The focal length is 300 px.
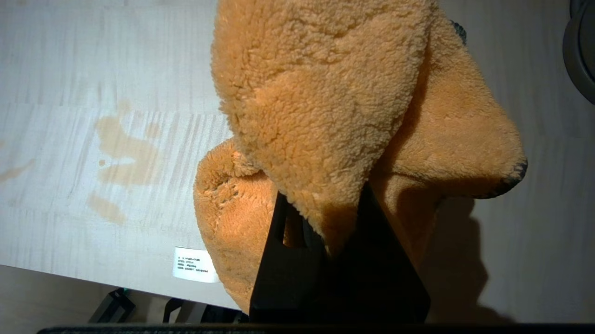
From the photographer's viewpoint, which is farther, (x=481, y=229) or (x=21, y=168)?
(x=21, y=168)

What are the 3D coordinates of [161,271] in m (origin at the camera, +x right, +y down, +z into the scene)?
(-0.151, 0.113, 0.325)

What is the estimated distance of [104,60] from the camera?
1.211ft

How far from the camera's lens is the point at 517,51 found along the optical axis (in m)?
0.282

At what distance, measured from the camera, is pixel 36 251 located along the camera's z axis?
358mm

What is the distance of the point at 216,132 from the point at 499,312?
0.324 m

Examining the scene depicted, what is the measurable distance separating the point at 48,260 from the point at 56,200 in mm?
72

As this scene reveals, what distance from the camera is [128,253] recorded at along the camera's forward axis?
334 millimetres

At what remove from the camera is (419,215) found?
0.120 metres

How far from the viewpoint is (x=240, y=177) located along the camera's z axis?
12.5 cm

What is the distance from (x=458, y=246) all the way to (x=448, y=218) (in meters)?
0.027

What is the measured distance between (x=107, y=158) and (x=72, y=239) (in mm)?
104

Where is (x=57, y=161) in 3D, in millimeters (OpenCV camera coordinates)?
(-299, -8, 366)

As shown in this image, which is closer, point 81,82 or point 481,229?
point 481,229

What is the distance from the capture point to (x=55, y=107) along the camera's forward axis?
375 millimetres

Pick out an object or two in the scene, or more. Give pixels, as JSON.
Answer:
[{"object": "cloth", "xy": [325, 93]}]

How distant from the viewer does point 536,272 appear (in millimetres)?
259

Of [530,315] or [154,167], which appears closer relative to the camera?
[530,315]
